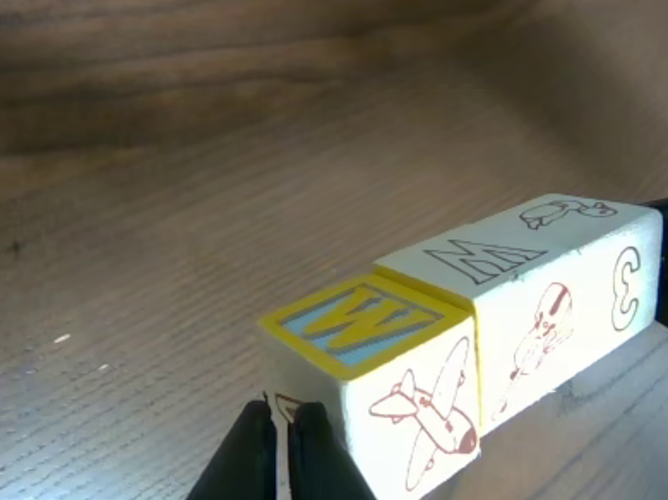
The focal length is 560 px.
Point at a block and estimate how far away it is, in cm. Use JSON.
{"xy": [545, 267], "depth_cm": 10.5}
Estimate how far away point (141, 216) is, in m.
0.212
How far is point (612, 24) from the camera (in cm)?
39.6
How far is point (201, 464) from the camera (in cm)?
21.2
